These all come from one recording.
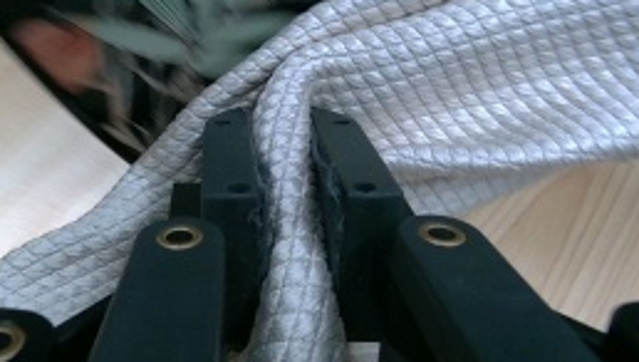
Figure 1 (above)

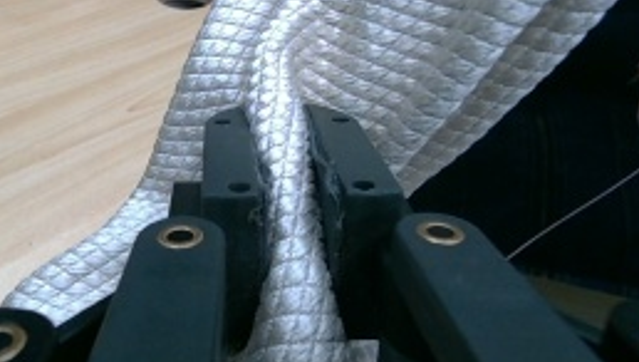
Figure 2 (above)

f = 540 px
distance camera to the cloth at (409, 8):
0.119 metres.
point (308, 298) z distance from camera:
0.084 metres.
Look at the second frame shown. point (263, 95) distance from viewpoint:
0.107 metres.
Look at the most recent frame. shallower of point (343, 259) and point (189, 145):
Point (343, 259).
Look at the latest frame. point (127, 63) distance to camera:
0.361 metres.
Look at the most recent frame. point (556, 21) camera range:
0.120 metres.
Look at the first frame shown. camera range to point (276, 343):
0.080 metres.
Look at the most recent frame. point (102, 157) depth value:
0.297 metres.
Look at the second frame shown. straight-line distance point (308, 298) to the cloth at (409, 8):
0.069 metres.
